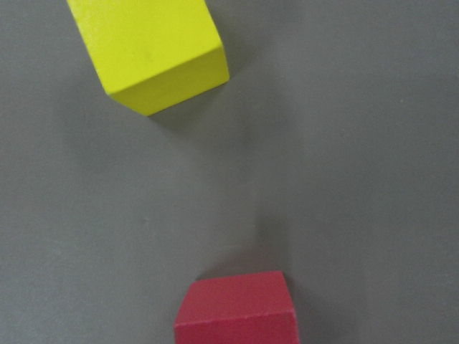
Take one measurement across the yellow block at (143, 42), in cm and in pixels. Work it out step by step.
Actual span ≈ 5.0 cm
Opposite edges: (94, 63), (210, 15)
Span in pixels = √((210 - 94)² + (63 - 15)²) = 126 px
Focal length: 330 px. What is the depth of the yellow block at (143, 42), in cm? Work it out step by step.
Depth = focal length × actual span / span in pixels = 330 × 5.0 / 126 = 13.1 cm
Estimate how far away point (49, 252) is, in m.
0.19
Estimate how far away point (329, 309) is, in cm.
18.2
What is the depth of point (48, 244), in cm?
19.0
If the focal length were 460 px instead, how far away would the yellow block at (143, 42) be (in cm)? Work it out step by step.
Depth = focal length × actual span / span in pixels = 460 × 5.0 / 126 = 18.3 cm
